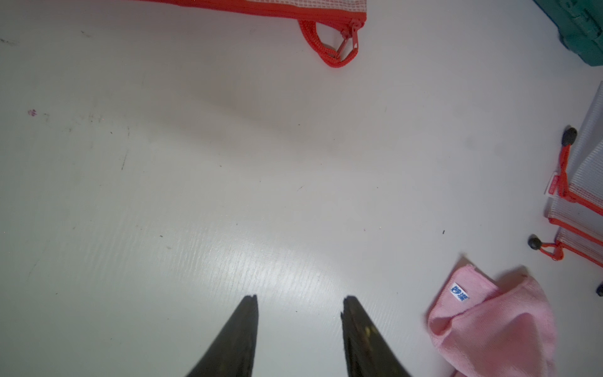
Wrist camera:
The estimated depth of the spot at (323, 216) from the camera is 20 centimeters.
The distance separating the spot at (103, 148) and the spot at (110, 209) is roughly 4 centimeters.
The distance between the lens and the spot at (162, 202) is 17 centimeters.
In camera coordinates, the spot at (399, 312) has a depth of 25 centimeters.
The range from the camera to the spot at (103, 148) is 15 centimeters.
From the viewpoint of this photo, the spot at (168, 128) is 16 centimeters away.
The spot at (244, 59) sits 16 centimeters from the camera.
